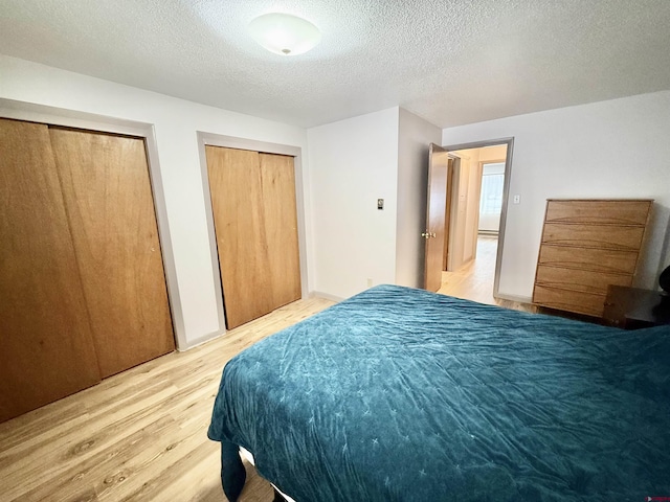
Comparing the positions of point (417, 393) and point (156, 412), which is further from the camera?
point (156, 412)

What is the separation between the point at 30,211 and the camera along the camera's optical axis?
1728 millimetres

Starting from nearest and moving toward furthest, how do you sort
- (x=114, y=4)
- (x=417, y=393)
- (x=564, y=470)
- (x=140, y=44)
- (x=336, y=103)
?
(x=564, y=470), (x=417, y=393), (x=114, y=4), (x=140, y=44), (x=336, y=103)

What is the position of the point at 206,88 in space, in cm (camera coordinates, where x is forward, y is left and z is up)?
(211, 106, 135)

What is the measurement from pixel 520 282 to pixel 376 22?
3.36m

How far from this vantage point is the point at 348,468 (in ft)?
2.58

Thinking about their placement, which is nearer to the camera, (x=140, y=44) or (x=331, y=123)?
(x=140, y=44)

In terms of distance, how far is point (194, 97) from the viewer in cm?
229

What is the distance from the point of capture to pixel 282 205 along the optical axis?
327 cm

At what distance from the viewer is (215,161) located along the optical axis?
2.59 m

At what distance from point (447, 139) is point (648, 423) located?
142 inches

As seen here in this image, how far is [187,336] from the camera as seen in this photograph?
8.21 feet

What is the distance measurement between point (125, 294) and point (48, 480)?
3.97 ft

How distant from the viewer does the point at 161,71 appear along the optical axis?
181 centimetres

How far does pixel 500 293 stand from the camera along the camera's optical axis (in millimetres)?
3469

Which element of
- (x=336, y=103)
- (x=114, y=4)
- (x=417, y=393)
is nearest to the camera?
(x=417, y=393)

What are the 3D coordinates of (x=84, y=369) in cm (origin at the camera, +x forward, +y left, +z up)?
(200, 197, -93)

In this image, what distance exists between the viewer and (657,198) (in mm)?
2488

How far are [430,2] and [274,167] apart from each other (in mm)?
2251

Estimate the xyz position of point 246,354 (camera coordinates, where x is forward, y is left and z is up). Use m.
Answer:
(1.29, 0.45, -0.52)

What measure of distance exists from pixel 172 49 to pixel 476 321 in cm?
249

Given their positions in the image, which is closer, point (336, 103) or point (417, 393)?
point (417, 393)

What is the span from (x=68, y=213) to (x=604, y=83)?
4.42 metres
